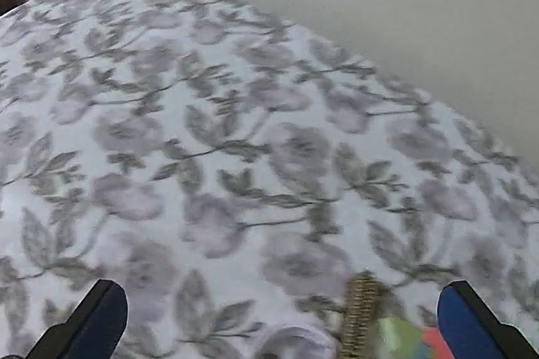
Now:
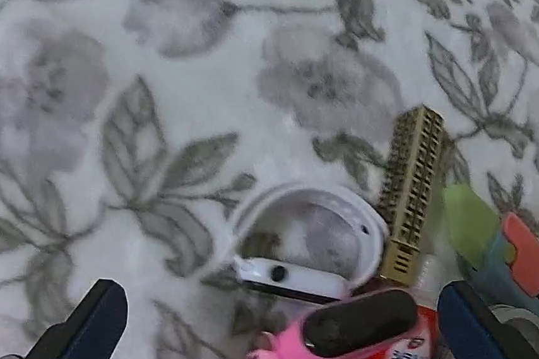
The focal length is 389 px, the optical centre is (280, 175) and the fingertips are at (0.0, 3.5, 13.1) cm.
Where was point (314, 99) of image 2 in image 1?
[295, 277]
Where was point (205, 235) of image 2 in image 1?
[235, 355]
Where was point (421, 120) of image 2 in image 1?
[362, 282]
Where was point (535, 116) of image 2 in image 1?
[460, 258]
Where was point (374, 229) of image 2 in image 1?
[333, 347]
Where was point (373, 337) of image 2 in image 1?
out of view
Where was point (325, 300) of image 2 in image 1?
out of view
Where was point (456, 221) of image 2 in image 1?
[392, 339]
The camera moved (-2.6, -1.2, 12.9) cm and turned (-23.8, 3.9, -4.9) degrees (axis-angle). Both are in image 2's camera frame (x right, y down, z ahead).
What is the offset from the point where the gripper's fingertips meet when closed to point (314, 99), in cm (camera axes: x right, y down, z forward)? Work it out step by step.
Same point in image 1: (295, 277)
Lens distortion: small
Corrected for the turn = (295, 277) rotated by (23.8, -3.9, 4.9) degrees = (266, 113)
Disparity in x = 266 - 314 = -48 px
Pixels from centre = 266 - 280 = -14 px
Depth = (focal length · move right - pixels from centre · move ahead) / disparity = (389 · (-2.6) - (-14) · 12.9) / (-48) = (-1011.4 - (-180.6)) / (-48) = -830.8 / (-48) = 17.3 cm
Right of the camera = (x - centre x) · depth / focal length = (314 - 280) · 17.3 / 389 = 1.5 cm
Down from the camera = (y - centre y) · depth / focal length = (99 - 175) · 17.3 / 389 = -3.4 cm
Offset = (right, down, depth) - fingertips = (1.5, -3.4, 17.3) - (0.0, 3.5, 13.1) = (1.5, -6.9, 4.2) cm
Would the fingertips close on that exact spot? no
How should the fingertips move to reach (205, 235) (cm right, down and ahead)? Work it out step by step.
Same point in image 1: (235, 355)
Lens distortion: too large to triangulate
Estimated depth ≈ 15.2 cm
Right of the camera = (x - centre x) · depth / focal length = (205 - 280) · 15.2 / 389 = -2.9 cm
Down from the camera = (y - centre y) · depth / focal length = (235 - 175) · 15.2 / 389 = 2.3 cm
Offset = (right, down, depth) - fingertips = (-2.9, 2.3, 15.2) - (0.0, 3.5, 13.1) = (-2.9, -1.2, 2.1) cm
Would the fingertips close on that exact spot? no
